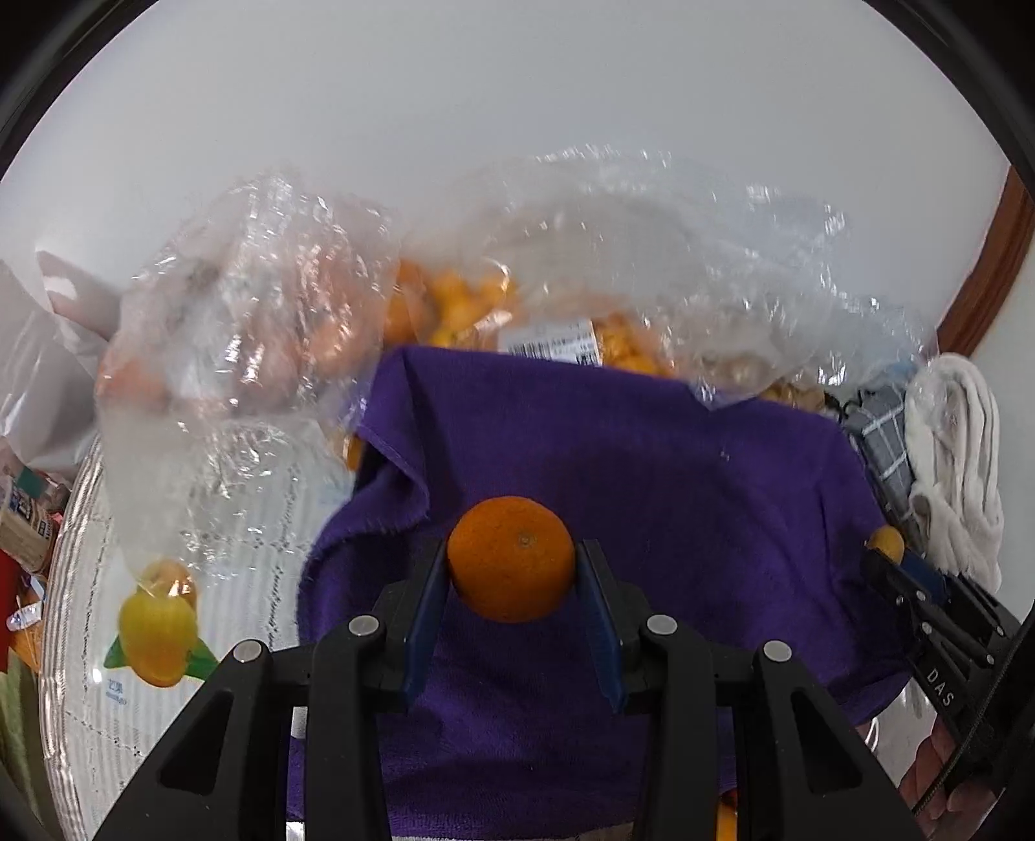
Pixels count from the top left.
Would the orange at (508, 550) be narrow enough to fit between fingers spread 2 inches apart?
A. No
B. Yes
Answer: B
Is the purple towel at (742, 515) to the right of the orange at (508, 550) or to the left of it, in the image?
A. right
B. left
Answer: A
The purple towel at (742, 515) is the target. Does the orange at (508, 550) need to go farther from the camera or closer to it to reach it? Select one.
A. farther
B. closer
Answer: A
